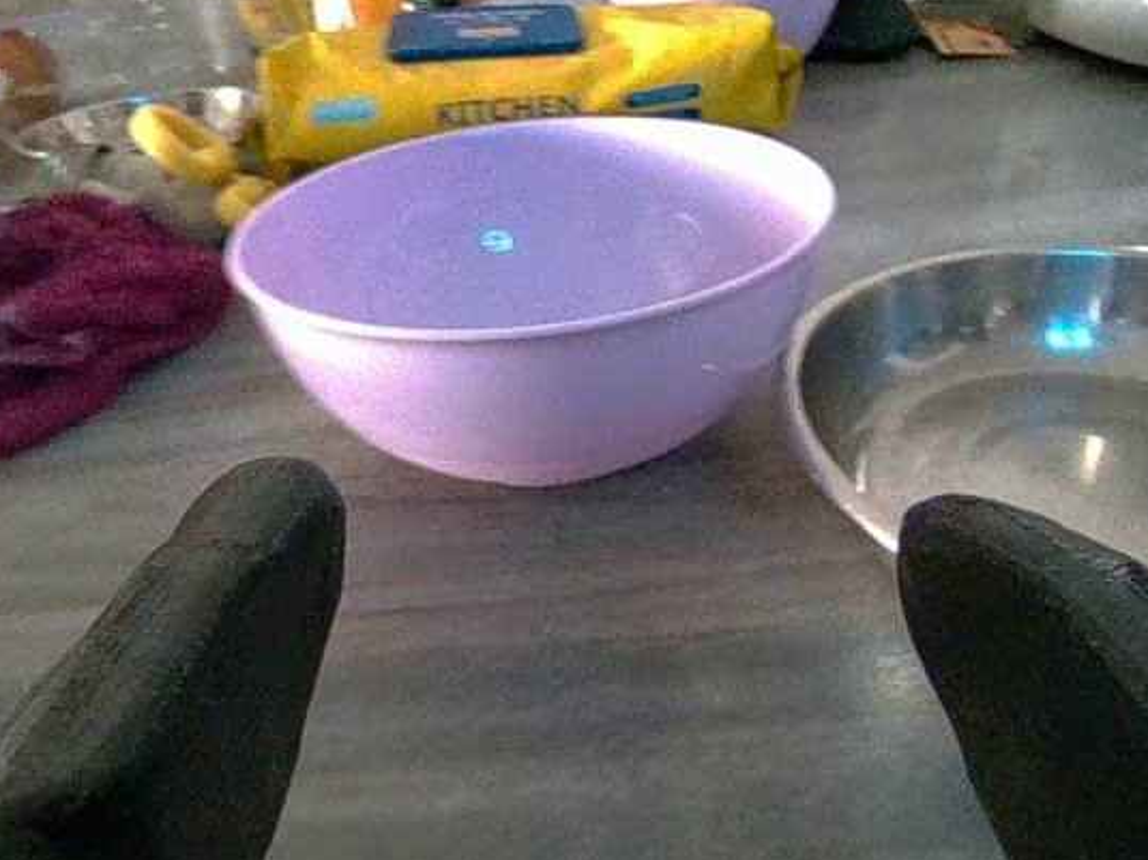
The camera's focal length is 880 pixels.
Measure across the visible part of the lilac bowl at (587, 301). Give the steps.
True size ≈ 11.6 cm
Endpoints: (249, 301), (803, 301)
Size in pixels = 803 − 249 = 554 px
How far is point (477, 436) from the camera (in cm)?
17.7
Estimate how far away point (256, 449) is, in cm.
25.1
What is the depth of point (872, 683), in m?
0.165
